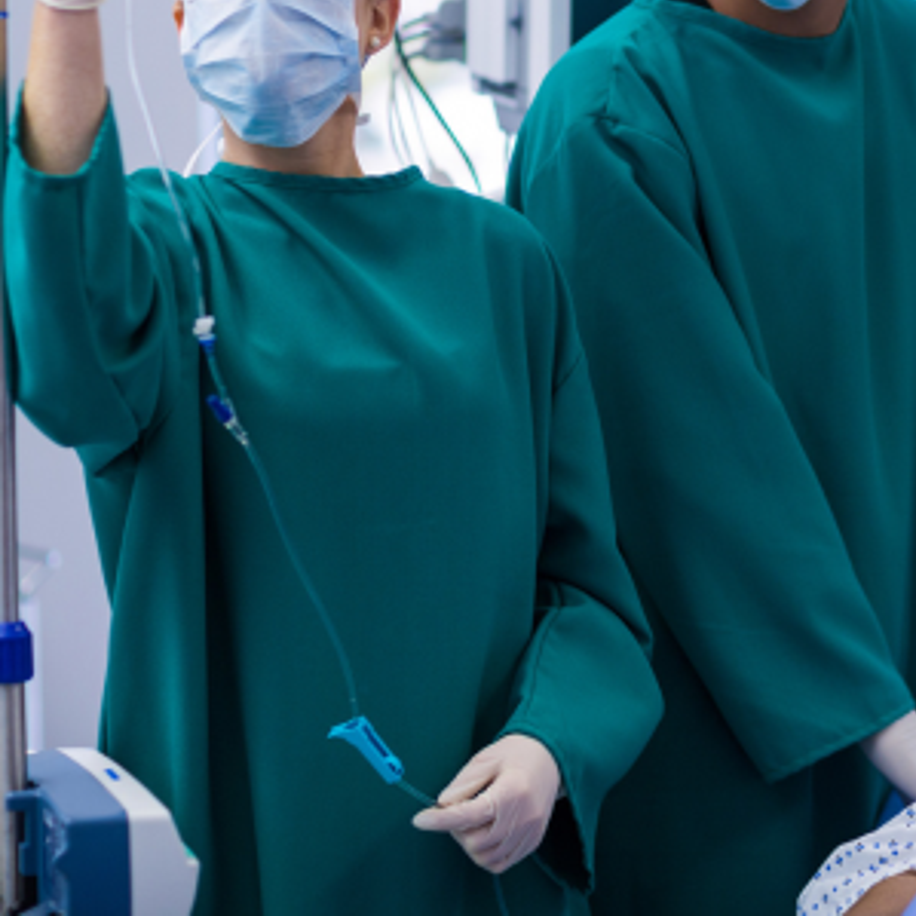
Depth comparison between the green fabric sleeve seen at (712,461) and the iv tubing seen at (243,433): which is farther? -> The green fabric sleeve.
